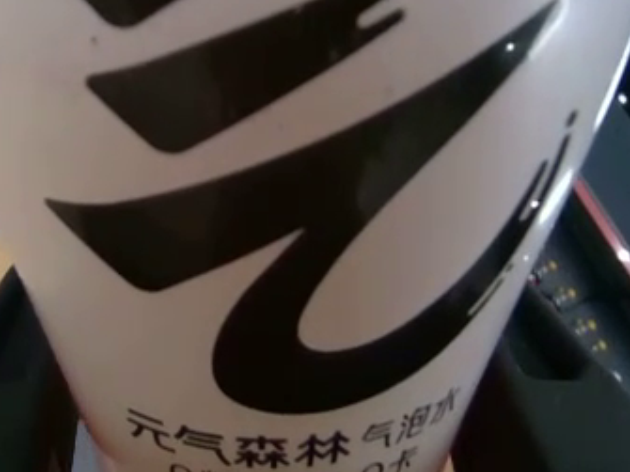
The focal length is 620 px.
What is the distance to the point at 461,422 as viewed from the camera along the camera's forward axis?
94 mm

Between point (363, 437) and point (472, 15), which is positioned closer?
point (472, 15)

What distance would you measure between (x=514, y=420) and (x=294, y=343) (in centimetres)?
3.3

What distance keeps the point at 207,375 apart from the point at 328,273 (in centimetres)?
1.8

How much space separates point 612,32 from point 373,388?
4.1cm

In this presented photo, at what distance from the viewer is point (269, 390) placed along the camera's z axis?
67 millimetres

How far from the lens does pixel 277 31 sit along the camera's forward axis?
45mm

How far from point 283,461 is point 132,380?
0.067ft

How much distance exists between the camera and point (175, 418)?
7.0 cm

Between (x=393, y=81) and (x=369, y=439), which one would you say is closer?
(x=393, y=81)

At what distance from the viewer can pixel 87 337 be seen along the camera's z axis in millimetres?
67

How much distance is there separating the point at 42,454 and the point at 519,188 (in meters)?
0.062

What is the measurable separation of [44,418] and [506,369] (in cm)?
6.0

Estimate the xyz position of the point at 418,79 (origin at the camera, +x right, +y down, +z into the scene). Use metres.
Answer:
(0.008, -0.012, 0.050)

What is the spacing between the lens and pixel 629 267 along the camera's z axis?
7.064 ft

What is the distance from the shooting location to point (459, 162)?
56mm

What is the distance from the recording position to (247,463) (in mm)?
74

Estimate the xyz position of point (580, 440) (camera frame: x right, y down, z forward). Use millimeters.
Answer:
(29, 23, 77)

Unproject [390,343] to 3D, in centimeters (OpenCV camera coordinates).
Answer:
(0.7, 1.1, 6.6)

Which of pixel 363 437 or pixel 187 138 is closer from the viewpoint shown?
pixel 187 138

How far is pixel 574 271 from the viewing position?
2.218 meters
